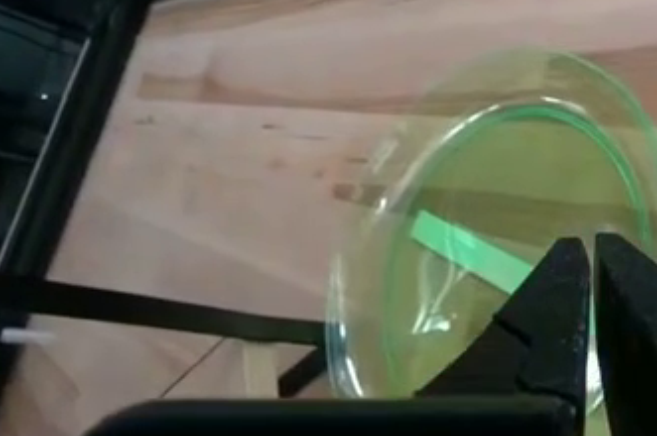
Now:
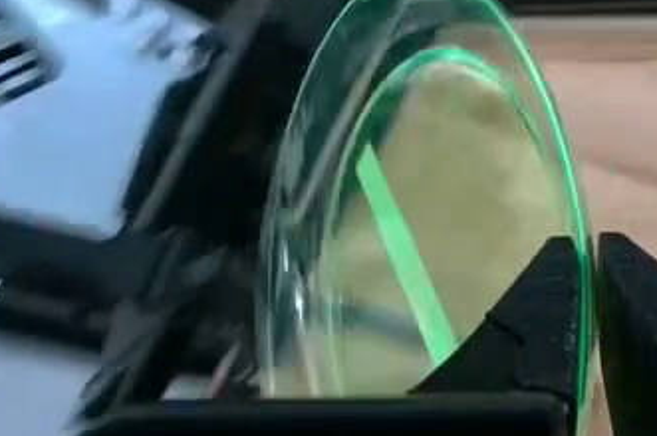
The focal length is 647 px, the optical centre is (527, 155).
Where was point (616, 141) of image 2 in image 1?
[339, 78]
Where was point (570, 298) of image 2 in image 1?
on the gripper
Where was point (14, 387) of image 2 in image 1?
out of view
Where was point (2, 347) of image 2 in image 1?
out of view
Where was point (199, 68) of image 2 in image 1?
out of view
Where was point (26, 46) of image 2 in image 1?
out of view
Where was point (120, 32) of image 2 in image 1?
out of view
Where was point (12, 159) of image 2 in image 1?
out of view
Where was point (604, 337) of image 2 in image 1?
on the gripper
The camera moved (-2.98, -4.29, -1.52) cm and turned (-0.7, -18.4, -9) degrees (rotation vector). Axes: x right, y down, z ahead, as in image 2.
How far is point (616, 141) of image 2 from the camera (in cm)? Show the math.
In image 1: (339, 78)
Lens distortion: small
Corrected for the turn = (339, 78) rotated by (0.7, 18.4, 9) degrees = (565, 61)
Parallax in y = 61 - 141 = -80 px
Pixels from centre = 61 - 155 = -94 px
Depth = (focal length * move down - pixels from centre * move ahead) / parallax = (647 * (-4.29) - (-94) * (-1.52)) / (-80) = (-2775.63 - 142.88) / (-80) = -2918.51 / (-80) = 36.5 cm
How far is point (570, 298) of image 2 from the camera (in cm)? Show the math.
In image 1: it moves with the camera, so can't triangulate
Depth by eye: about 8.0 cm
